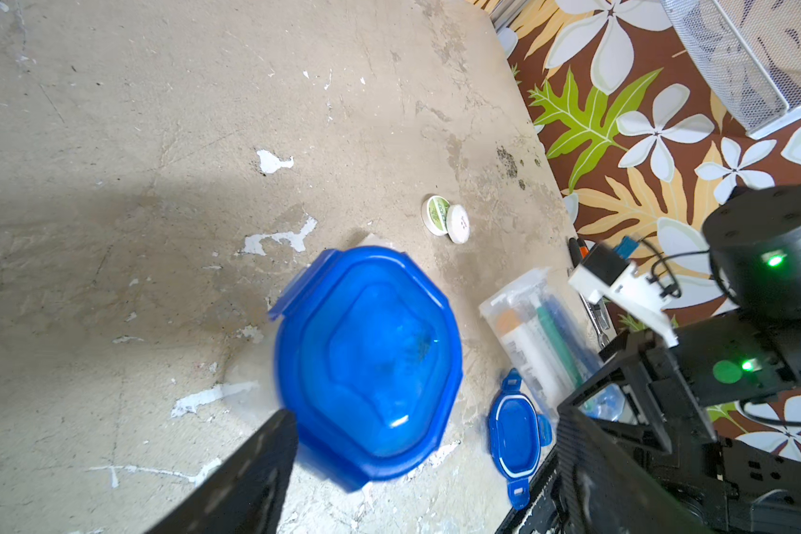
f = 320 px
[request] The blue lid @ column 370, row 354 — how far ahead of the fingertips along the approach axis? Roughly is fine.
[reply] The blue lid @ column 370, row 354 is 3 cm ahead.
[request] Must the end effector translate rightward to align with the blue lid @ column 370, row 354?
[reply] no
